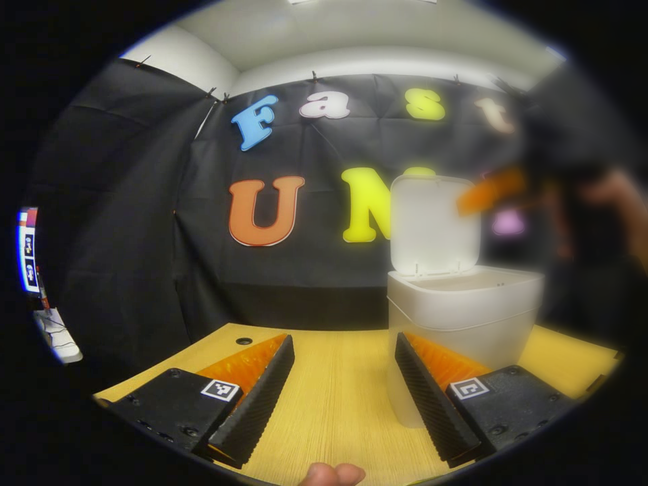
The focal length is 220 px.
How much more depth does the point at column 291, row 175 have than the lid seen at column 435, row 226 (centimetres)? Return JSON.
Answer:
{"estimate_cm": 40.1}
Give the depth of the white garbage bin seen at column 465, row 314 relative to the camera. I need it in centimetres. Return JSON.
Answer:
{"estimate_cm": 15.7}
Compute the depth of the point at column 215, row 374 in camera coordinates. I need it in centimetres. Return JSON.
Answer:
{"estimate_cm": 7.9}
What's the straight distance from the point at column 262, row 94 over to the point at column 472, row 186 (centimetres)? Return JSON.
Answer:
{"estimate_cm": 99.9}
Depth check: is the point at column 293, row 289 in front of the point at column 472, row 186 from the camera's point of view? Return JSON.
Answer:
{"estimate": false}
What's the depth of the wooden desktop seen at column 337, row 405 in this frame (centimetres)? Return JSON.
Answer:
{"estimate_cm": 27.2}
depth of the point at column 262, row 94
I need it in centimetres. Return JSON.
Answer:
{"estimate_cm": 76.1}
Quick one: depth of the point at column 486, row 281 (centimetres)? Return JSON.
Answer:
{"estimate_cm": 29.2}
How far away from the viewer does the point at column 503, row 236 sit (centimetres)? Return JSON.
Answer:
{"estimate_cm": 57.3}
